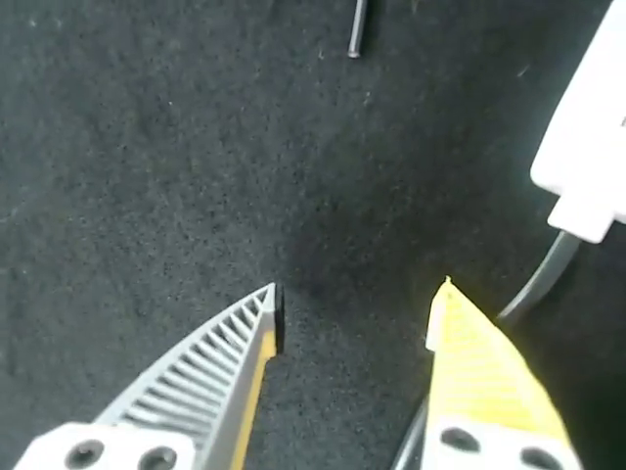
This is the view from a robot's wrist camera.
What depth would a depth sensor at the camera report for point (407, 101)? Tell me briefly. From the lens, point (407, 101) is about 4.6 inches away.
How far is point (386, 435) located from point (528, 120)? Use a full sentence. A straight line from point (386, 435) to point (528, 120) would be 3.8 inches long.
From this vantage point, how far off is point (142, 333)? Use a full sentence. From the viewpoint of this photo, point (142, 333) is 5.7 inches away.
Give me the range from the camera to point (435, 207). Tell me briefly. Point (435, 207) lies at roughly 4.7 inches from the camera.
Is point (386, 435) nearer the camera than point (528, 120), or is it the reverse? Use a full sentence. When point (386, 435) and point (528, 120) are compared by distance to the camera, the closer is point (528, 120).
